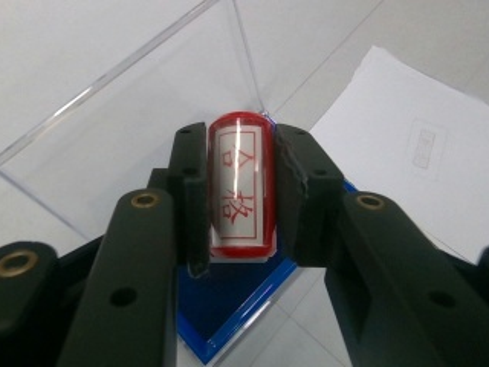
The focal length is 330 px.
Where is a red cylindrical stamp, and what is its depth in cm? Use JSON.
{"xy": [240, 133], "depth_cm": 10.7}
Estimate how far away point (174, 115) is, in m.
0.244
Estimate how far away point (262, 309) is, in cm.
19.5
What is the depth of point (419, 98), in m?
0.239
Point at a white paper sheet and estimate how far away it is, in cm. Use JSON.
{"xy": [422, 146], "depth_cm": 22.6}
